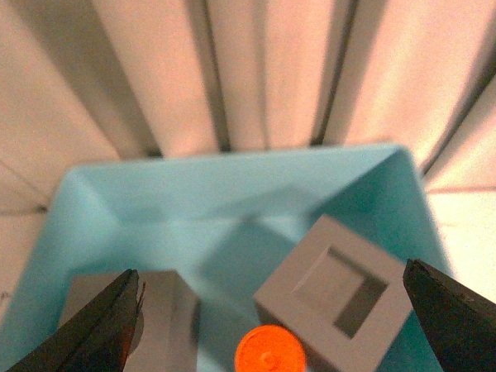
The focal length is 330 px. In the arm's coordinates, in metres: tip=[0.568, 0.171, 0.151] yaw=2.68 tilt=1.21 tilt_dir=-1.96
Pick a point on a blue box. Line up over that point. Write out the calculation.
Blue box: at (221, 218)
Going straight down, the gripper lands at: (279, 370)
Gap right in the picture ≈ -0.055 m
Gap up in the picture ≈ 0.169 m
Picture right, in the arm's axes = (cos(yaw), sin(yaw)) = (cos(2.68), sin(2.68)) = (-0.895, 0.445)
Picture up, in the arm's axes = (-sin(yaw), cos(yaw)) = (-0.445, -0.895)
Move = gap right × picture right + gap up × picture up = -0.055 × (-0.895, 0.445) + 0.169 × (-0.445, -0.895) = (-0.026, -0.176) m
Target = tip + move = (0.568, 0.171) + (-0.026, -0.176) = (0.542, -0.005) m
Length of the move = √((-0.026)² + (-0.176)²) = 0.178 m
Lined up before moving (within 0.02 m)? 0.178 ≥ 0.02, so no
